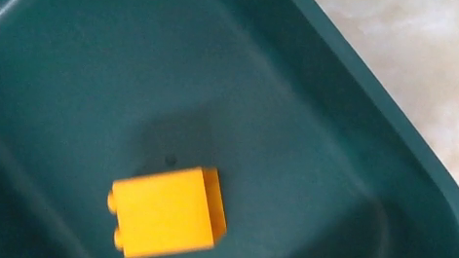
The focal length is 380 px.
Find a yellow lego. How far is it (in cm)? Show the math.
Position in the image: (169, 213)
Edges: (160, 174), (173, 252)
Apparent size = √((173 - 160)² + (252 - 174)²) = 79 px
Actual size ≈ 3.3 cm
Distance = focal length · actual size / apparent size = 380 · 3.3 / 79 = 15.9 cm
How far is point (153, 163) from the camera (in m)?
0.188
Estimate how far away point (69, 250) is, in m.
0.188
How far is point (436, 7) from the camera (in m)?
0.182
